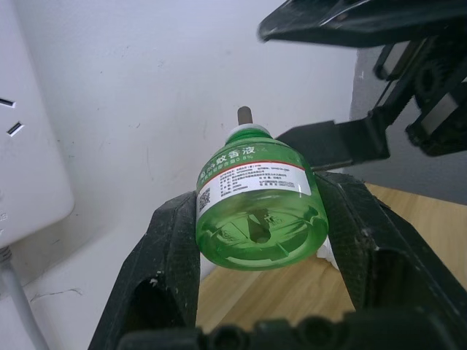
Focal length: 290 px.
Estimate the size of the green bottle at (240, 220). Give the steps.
Actual span ≈ 4.5 cm
Edges: (207, 258), (300, 155)
Apparent span = √((300 − 207)² + (258 − 155)²) = 139 px
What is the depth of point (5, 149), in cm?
12.8
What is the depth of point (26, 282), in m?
0.183
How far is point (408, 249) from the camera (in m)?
0.062
